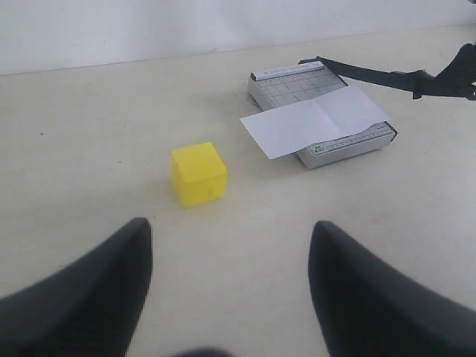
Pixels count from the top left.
From the tips of the fingers, how far forward along the approach axis is the bright yellow matte cube at (198, 170)?
=> 34.5 centimetres.
teleop check: sideways distance from claw to the bright yellow matte cube at (198, 170)?
=> Left: 4.0 centimetres.
